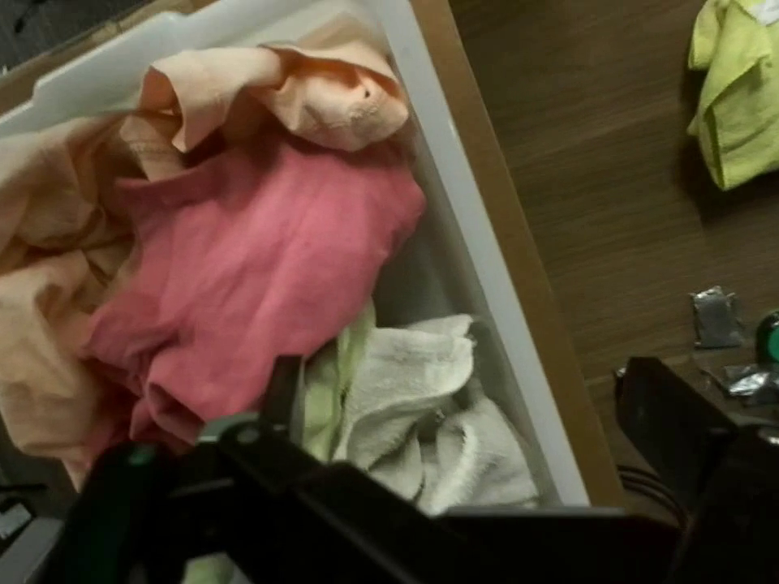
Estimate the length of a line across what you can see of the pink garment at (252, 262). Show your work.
Actual span ≈ 17.9 cm
Edges: (86, 347), (413, 181)
Apparent span = √((413 − 86)² + (347 − 181)²) = 367 px
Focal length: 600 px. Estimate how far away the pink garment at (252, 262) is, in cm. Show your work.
Depth = focal length × actual span ÷ apparent span = 600 × 17.9 ÷ 367 = 29.3 cm
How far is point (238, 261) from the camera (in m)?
0.29
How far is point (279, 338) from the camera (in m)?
0.29
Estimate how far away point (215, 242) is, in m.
0.30
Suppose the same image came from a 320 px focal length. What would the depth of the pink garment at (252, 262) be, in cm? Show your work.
Depth = focal length × actual span ÷ apparent span = 320 × 17.9 ÷ 367 = 15.6 cm
